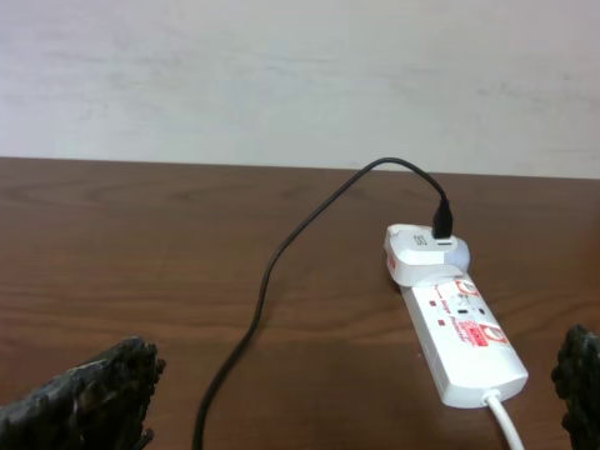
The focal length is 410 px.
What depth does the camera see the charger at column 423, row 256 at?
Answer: 346 millimetres
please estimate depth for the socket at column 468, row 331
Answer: 311 millimetres
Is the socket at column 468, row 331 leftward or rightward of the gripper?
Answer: right
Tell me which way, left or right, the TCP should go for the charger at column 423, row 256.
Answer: right
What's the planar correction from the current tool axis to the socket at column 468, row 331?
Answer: right: 93 millimetres; down: 134 millimetres
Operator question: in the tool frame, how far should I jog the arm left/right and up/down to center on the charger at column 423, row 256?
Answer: right: 65 millimetres; down: 99 millimetres
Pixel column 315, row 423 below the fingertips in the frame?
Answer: yes
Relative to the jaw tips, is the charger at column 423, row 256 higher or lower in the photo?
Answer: higher
